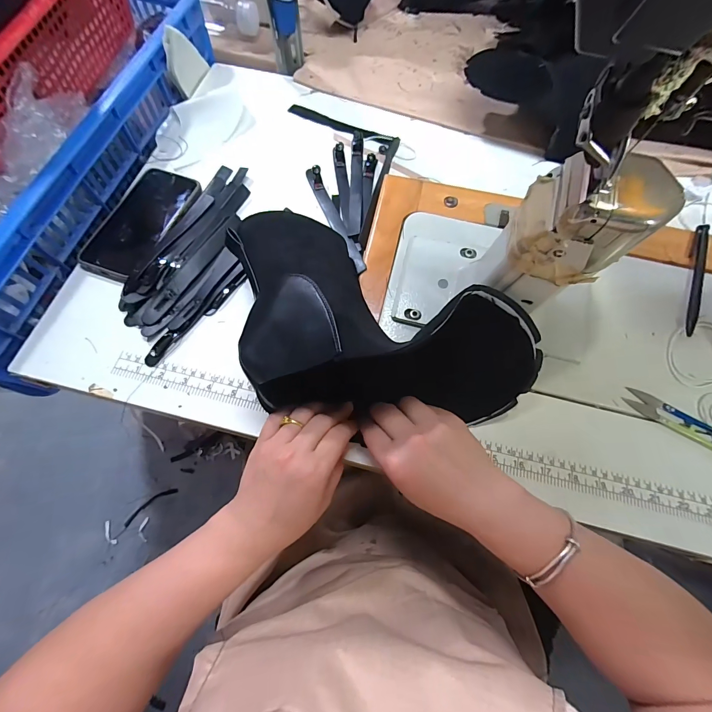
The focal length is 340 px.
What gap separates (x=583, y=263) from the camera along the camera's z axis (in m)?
0.24

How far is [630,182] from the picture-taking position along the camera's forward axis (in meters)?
0.20

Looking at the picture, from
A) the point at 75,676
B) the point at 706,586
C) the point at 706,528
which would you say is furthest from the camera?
the point at 706,586

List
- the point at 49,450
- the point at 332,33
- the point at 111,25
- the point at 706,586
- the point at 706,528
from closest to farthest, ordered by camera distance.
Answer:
1. the point at 706,528
2. the point at 706,586
3. the point at 111,25
4. the point at 332,33
5. the point at 49,450

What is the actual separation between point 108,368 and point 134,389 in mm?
37

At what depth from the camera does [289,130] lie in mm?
485

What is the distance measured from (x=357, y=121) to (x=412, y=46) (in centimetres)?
22.2

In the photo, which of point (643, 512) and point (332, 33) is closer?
point (643, 512)

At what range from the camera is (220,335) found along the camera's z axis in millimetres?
364

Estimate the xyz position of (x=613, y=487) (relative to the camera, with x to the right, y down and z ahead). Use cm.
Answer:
(24.1, 12.3, 31.9)

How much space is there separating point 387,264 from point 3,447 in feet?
4.45

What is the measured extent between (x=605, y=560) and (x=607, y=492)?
0.10 metres

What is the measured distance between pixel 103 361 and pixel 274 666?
31.5 cm

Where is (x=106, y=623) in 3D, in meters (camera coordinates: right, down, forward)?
(-0.169, 0.182, 0.231)

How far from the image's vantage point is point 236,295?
1.250 feet

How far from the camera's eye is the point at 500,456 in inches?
12.91

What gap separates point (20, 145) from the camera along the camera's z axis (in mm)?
358

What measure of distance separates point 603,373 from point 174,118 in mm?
626

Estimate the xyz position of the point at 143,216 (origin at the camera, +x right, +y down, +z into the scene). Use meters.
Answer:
(-0.312, -0.204, 0.508)

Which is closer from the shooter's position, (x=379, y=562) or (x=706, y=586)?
(x=379, y=562)

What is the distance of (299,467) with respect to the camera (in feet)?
0.85

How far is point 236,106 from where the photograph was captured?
48.2 centimetres
